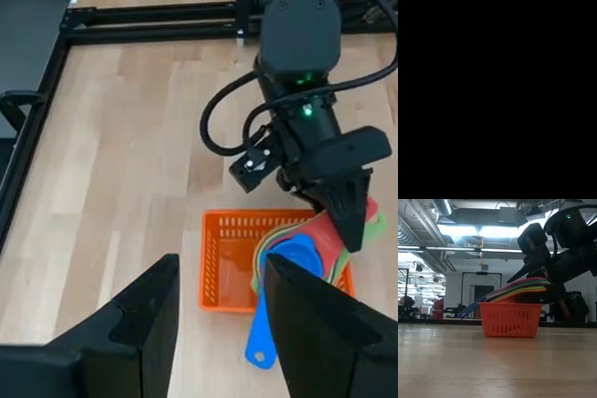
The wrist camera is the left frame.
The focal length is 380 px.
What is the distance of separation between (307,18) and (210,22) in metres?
0.410

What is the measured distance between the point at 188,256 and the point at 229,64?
34.1cm

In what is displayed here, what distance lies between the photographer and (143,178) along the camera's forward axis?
0.527 m

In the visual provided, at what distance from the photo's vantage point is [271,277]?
97 millimetres

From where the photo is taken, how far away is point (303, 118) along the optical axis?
35.1cm

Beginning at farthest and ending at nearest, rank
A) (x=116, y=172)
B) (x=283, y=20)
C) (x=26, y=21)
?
(x=26, y=21)
(x=116, y=172)
(x=283, y=20)

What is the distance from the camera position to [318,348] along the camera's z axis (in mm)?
71

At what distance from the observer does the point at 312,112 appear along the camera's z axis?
350mm

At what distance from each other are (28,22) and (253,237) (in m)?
2.319

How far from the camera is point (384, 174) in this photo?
0.497m

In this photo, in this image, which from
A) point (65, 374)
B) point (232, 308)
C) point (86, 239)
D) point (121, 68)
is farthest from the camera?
point (121, 68)

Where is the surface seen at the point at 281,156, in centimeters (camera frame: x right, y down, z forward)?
(7.7, -4.0, 35.7)

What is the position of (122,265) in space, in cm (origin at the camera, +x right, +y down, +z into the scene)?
(-9.6, 8.3, 46.6)

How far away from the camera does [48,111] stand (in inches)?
23.84

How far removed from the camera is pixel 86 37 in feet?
2.208

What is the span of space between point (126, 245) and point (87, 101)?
10.68 inches

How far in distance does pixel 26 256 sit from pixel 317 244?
362 millimetres

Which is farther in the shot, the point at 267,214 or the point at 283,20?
the point at 267,214

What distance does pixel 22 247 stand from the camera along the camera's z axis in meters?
0.489

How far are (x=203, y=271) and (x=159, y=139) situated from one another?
23.7 cm

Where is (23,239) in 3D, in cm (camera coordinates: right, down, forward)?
(-23.5, 5.5, 49.4)

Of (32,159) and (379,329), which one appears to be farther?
(32,159)
